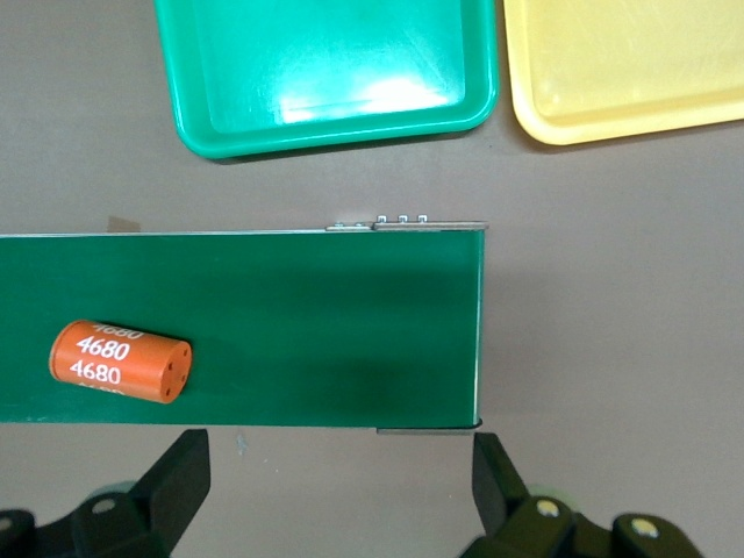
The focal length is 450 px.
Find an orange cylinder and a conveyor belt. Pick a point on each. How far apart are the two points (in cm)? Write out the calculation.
Orange cylinder: pixel (121, 362), depth ≈ 30.6 cm
Conveyor belt: pixel (314, 327), depth ≈ 33.0 cm
Offset in the image plane ≈ 13.1 cm
Depth offset = 33.0 - 30.6 = 2.4 cm
Straight-line distance = sqrt(offset in the image plane^2 + depth offset^2) = sqrt(13.1^2 + 2.4^2) = 13.3 cm
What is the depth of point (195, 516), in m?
0.450
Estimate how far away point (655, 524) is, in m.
0.095
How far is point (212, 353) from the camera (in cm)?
33.7
